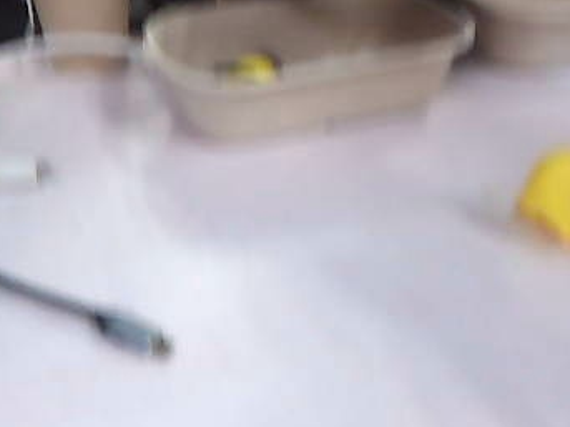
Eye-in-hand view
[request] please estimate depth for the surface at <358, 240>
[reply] The surface at <358, 240> lies at roughly 355 millimetres from the camera.
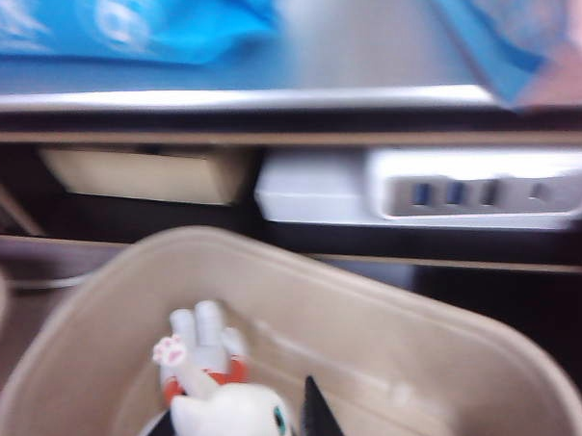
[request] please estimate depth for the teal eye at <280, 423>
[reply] The teal eye at <280, 423> lies at roughly 152 millimetres from the camera.
